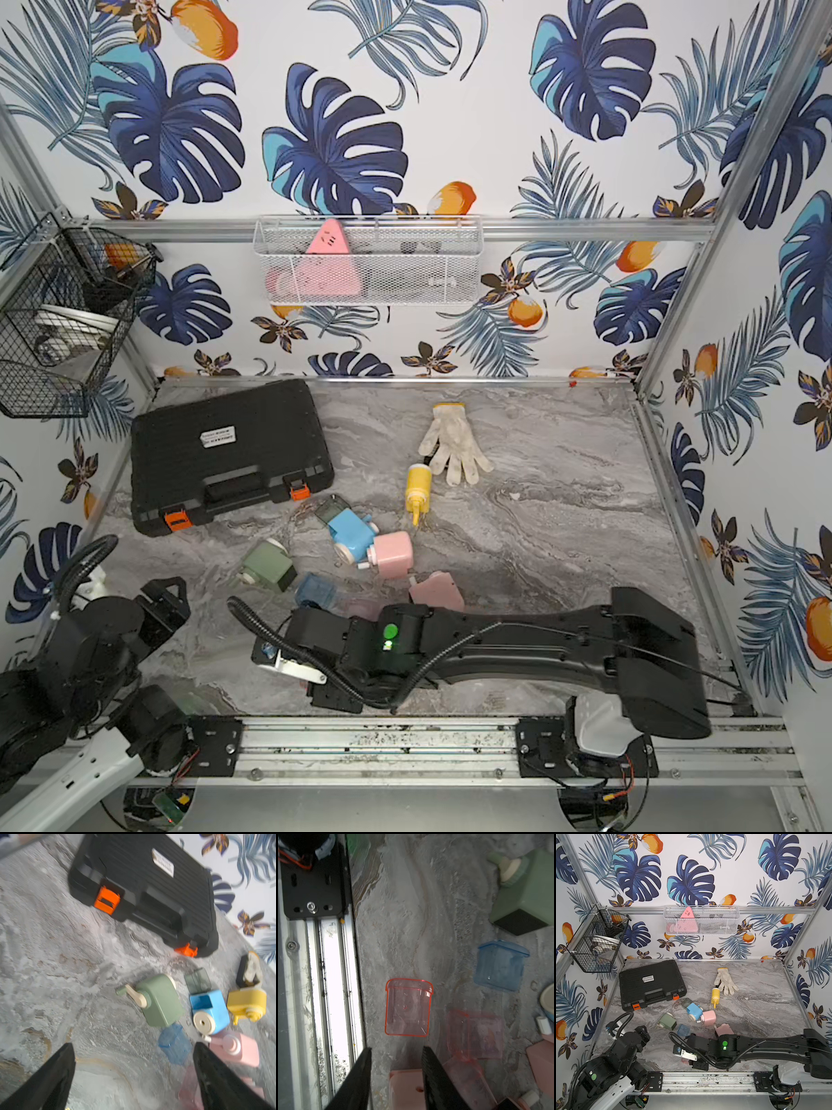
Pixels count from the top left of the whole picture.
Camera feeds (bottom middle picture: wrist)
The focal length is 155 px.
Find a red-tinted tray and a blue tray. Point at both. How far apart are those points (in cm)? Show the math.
Red-tinted tray: pixel (408, 1007), depth ≈ 20.5 cm
Blue tray: pixel (500, 965), depth ≈ 19.9 cm
Gap in the image plane ≈ 12.9 cm
Depth gap = 20.5 - 19.9 = 0.6 cm
Distance = sqrt(gap in the image plane^2 + depth gap^2) = sqrt(12.9^2 + 0.6^2) = 12.9 cm
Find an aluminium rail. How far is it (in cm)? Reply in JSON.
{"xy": [328, 977], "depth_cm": 19.5}
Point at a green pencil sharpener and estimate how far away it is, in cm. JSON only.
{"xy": [533, 887], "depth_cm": 17.4}
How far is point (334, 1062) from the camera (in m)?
0.191
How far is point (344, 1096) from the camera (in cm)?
6.1
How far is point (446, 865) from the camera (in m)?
0.221
